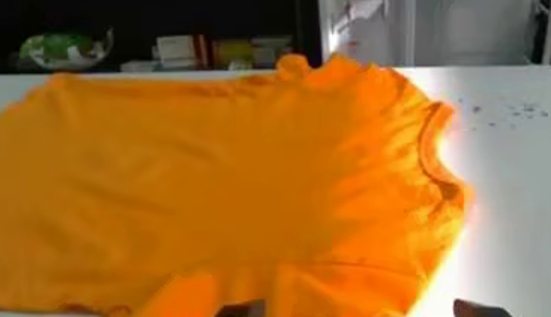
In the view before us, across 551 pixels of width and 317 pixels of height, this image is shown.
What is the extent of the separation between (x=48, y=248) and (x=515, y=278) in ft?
1.058

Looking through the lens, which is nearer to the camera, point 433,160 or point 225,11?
point 433,160

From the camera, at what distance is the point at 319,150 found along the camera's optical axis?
472 mm

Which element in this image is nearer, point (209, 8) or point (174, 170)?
point (174, 170)

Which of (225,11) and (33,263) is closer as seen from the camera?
(33,263)

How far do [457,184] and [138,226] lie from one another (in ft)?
0.809

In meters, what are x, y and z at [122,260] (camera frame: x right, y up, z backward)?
(-0.104, -0.071, -0.353)

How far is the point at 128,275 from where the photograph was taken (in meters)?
0.337

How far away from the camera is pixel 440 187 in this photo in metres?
0.379

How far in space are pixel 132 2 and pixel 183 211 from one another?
1820 mm

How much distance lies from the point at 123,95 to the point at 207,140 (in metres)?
0.202

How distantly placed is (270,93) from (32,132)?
0.884ft

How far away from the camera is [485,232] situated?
1.085 feet

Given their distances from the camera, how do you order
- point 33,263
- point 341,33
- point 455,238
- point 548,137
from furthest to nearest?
1. point 341,33
2. point 548,137
3. point 33,263
4. point 455,238

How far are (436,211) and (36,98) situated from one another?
0.548 m

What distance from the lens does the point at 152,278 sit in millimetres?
331

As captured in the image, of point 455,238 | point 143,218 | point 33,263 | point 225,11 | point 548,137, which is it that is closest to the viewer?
point 455,238

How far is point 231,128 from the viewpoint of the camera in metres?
0.540

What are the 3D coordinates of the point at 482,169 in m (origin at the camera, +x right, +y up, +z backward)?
(0.177, -0.009, -0.408)

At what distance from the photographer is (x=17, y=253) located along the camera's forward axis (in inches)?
14.86

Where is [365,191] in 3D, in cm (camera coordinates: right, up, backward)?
(7.2, -2.6, -39.0)

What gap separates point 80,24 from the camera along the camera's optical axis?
2.131 m

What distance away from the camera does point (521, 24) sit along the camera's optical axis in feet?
5.733
